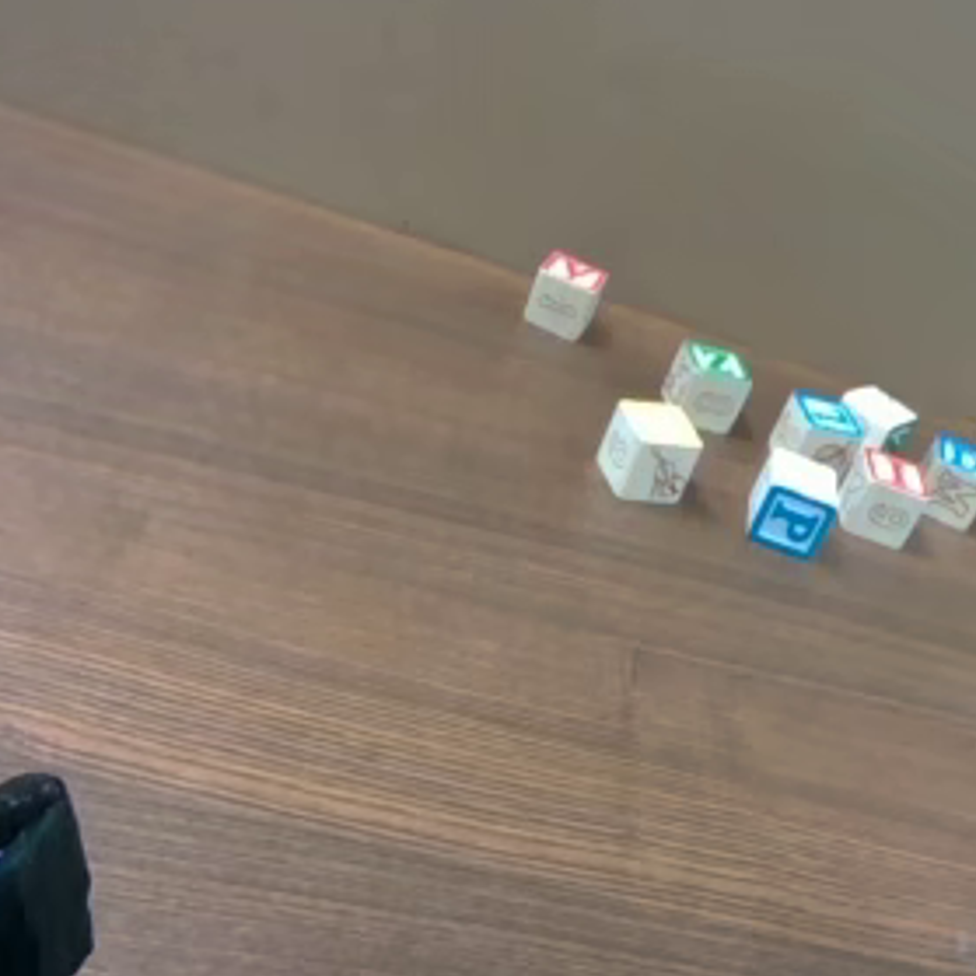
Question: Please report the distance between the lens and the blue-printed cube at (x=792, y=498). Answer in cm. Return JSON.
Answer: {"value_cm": 46.9}

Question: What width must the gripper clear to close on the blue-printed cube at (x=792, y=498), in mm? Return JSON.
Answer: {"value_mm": 37}

